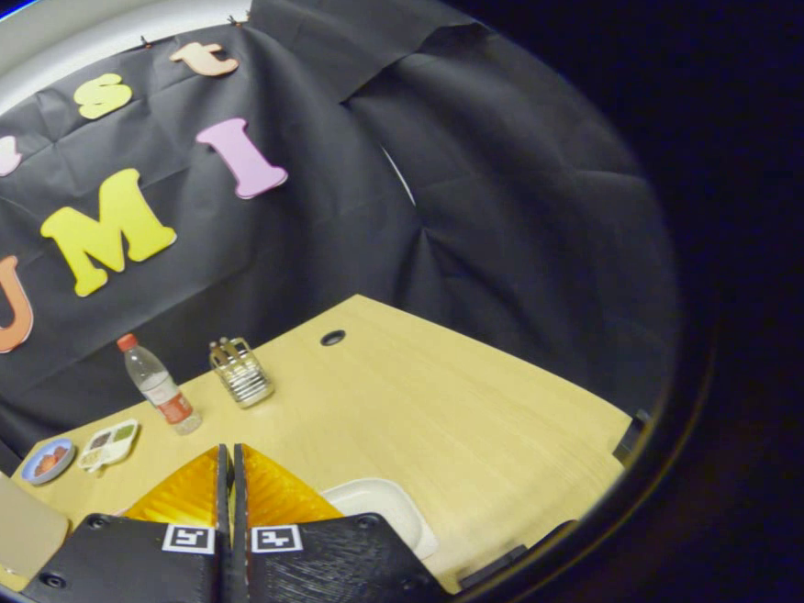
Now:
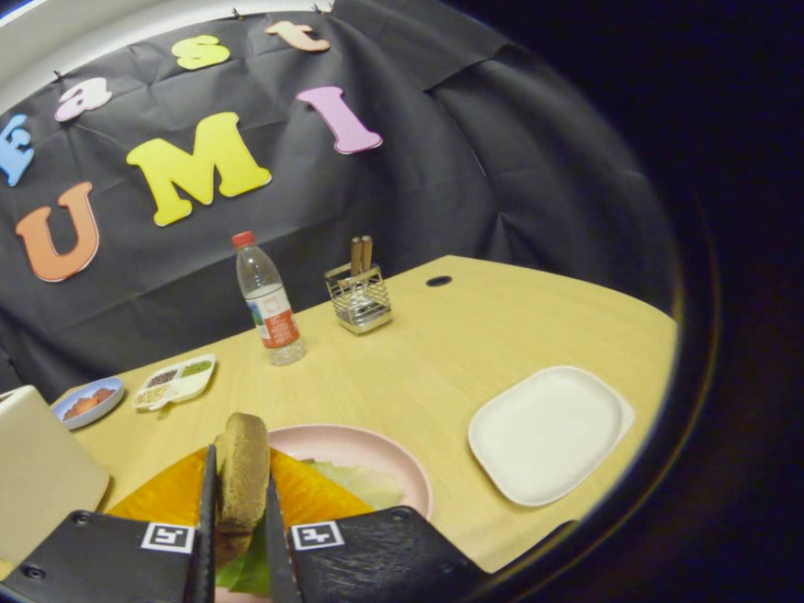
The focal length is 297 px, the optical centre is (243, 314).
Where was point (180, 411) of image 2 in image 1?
[111, 472]
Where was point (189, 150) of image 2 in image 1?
[95, 217]
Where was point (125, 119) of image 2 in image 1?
[34, 186]
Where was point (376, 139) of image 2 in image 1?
[280, 176]
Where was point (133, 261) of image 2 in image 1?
[65, 330]
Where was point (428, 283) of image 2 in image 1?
[323, 339]
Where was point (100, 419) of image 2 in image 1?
[59, 475]
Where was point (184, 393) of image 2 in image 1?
[113, 456]
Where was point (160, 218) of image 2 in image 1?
[80, 290]
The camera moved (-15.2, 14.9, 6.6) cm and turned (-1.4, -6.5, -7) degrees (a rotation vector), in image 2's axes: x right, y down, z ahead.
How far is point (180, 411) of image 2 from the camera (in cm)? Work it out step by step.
Same point in image 1: (111, 472)
Lens distortion: too large to triangulate
Estimated depth ≈ 44.3 cm
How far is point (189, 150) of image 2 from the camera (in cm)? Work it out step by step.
Same point in image 1: (95, 217)
Lens distortion: too large to triangulate
Estimated depth ≈ 74.0 cm
